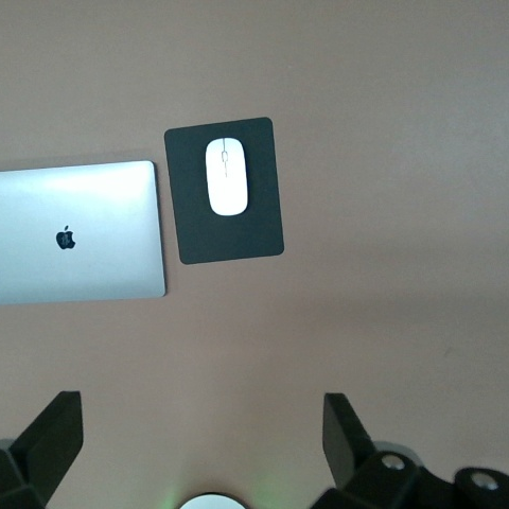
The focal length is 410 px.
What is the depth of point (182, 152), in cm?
62.5
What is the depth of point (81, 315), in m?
0.673
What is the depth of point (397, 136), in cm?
60.7
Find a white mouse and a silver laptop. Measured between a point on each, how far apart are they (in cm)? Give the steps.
White mouse: pixel (226, 161), depth ≈ 60.7 cm
Silver laptop: pixel (63, 233), depth ≈ 64.5 cm
Difference across the image ≈ 27.7 cm
Depth difference = 64.5 − 60.7 = 3.8 cm
Total distance = √(difference across the image² + depth difference²) = √(27.7² + 3.8²) = 28.0 cm
